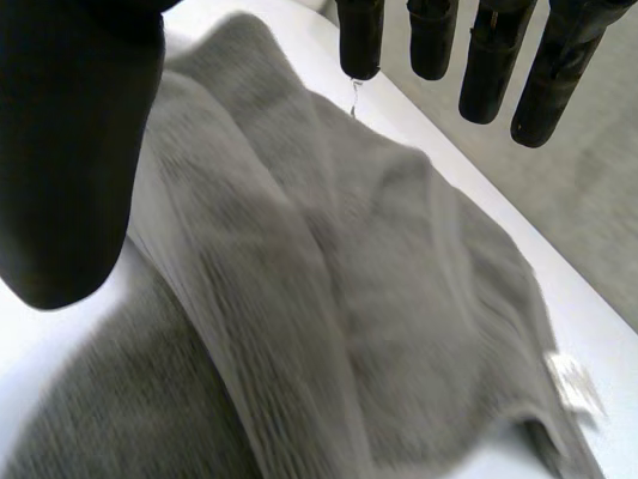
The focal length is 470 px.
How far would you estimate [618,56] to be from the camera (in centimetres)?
57.6

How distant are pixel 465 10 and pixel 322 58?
248 mm

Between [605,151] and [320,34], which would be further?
[320,34]

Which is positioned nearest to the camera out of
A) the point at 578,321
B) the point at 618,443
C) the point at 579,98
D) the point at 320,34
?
the point at 618,443

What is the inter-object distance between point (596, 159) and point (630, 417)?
33.8 cm

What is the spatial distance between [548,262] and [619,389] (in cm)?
18.4

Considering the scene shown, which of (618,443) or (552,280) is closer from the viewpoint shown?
(618,443)

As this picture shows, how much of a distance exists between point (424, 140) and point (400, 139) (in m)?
0.081

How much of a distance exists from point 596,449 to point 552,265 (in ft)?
0.923

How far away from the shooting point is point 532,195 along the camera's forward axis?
2.154ft

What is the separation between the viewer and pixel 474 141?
718 mm

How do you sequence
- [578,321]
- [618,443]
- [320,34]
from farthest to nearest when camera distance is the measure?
[320,34] → [578,321] → [618,443]

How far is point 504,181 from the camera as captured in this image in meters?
0.685

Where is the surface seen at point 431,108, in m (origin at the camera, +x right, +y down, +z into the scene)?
(0.186, -0.217, 0.772)

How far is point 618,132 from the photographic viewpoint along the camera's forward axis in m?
0.578

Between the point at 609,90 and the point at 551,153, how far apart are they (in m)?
0.104

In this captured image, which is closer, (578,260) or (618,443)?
(618,443)

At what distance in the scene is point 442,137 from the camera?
737mm

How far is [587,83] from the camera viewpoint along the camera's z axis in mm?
603

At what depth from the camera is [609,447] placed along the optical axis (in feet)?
1.152

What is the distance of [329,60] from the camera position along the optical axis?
691mm

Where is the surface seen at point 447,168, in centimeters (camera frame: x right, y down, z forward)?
(17.2, -9.5, 62.5)

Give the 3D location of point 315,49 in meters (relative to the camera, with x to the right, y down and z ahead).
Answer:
(-0.005, -0.277, 0.690)
